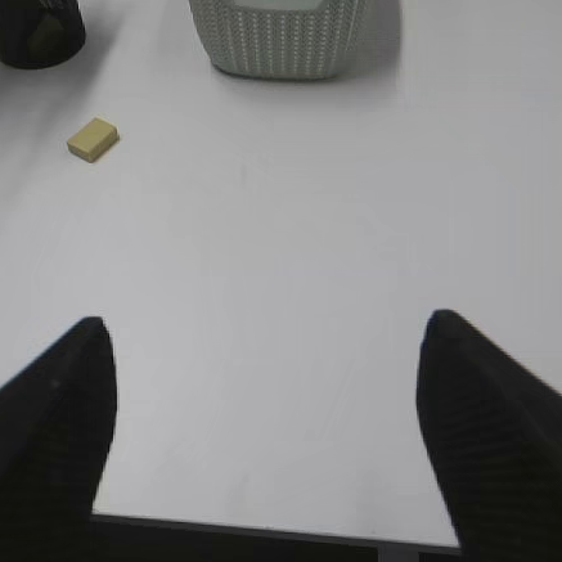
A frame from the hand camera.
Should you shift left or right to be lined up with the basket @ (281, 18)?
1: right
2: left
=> 1
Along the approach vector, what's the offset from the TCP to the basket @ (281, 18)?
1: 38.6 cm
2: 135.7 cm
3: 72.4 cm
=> 1
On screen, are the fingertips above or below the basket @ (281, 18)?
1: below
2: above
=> 1
